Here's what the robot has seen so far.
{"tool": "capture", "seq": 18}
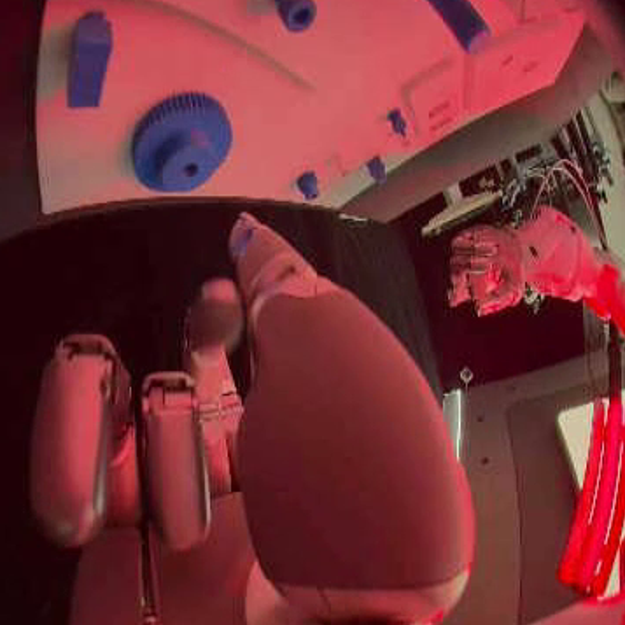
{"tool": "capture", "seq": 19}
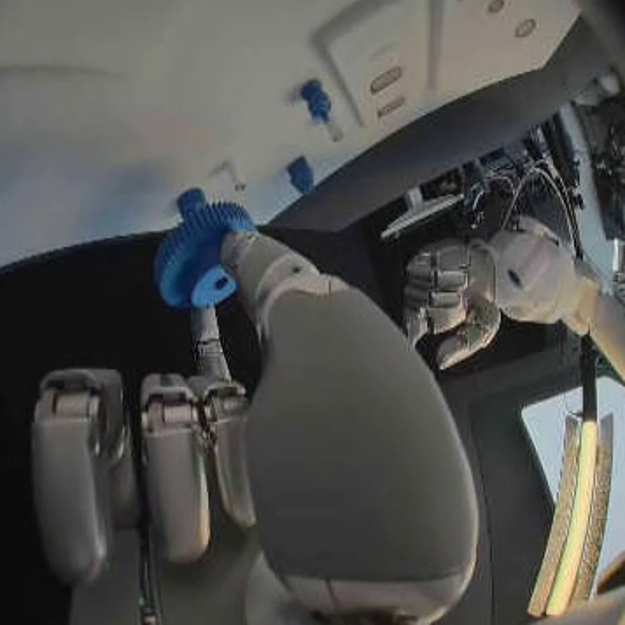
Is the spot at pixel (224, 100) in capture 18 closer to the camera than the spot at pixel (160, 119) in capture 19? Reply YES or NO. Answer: NO
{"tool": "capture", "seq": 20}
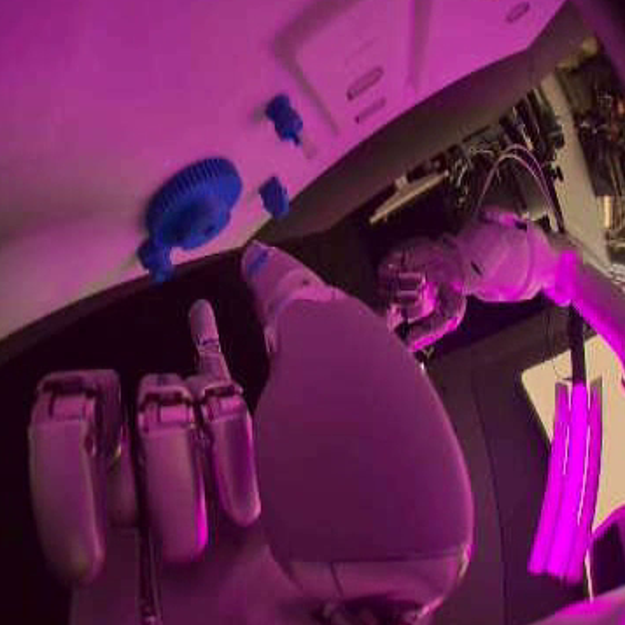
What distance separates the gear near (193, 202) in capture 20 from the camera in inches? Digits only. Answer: 4.3
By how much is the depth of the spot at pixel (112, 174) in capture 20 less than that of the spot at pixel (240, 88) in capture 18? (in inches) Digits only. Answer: 1.6
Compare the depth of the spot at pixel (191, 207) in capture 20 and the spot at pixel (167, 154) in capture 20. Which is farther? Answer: spot at pixel (191, 207) in capture 20
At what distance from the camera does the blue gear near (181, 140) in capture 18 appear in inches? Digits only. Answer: 3.9
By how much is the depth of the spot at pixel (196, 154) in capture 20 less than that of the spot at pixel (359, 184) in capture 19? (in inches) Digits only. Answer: 9.9
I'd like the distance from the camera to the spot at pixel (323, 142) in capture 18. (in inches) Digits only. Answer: 7.9
